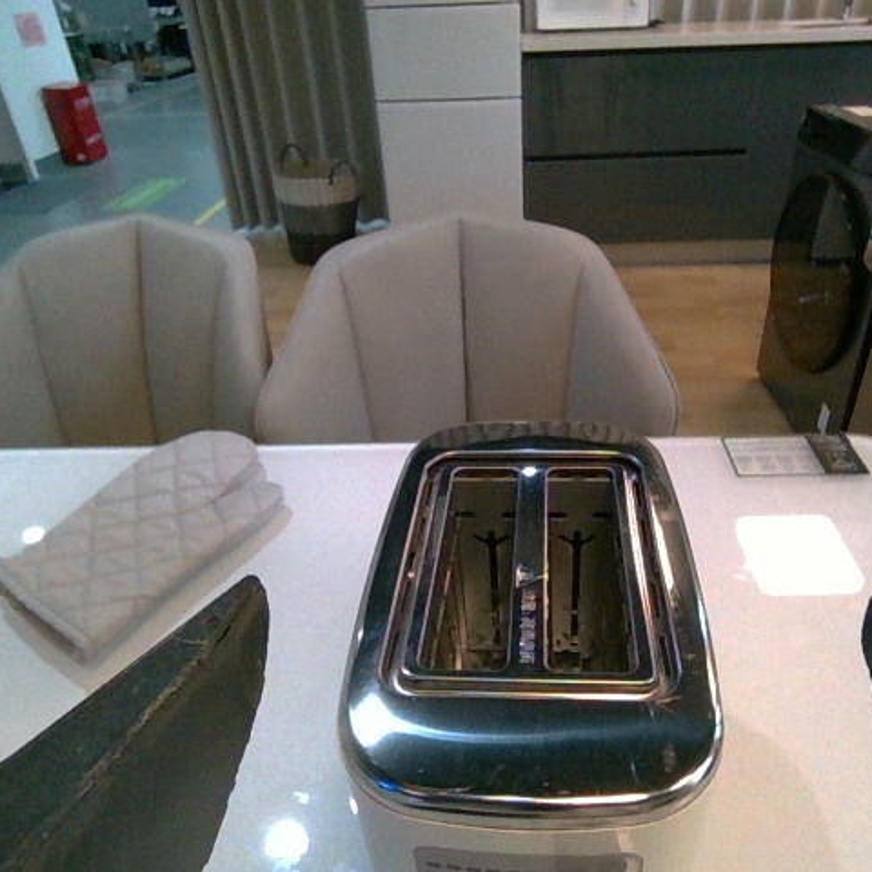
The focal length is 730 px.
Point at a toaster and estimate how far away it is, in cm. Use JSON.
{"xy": [531, 716], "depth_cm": 26.8}
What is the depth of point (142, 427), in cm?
100.5
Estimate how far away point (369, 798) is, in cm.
26.2
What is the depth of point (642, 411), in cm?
85.9
